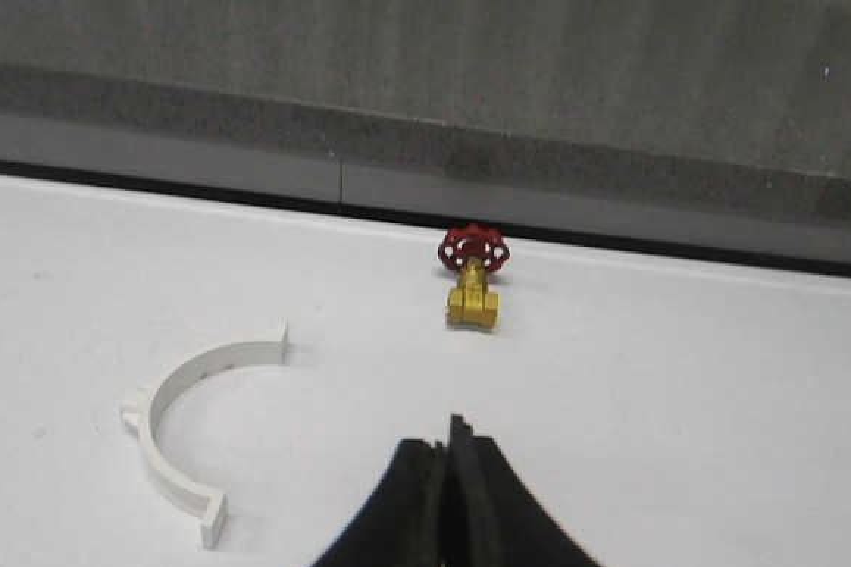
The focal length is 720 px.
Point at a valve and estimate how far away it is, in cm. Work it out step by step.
Position in the image: (474, 250)
Opposite edges: (467, 322), (476, 225)
Size in the image = sqrt((476 - 467)**2 + (322 - 225)**2) = 97 px
Real size ~ 7.2 cm
Depth = focal length * real size / size in the image = 720 * 7.2 / 97 = 53.4 cm
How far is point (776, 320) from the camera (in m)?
0.557
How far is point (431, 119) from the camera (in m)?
0.532
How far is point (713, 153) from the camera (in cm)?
54.7
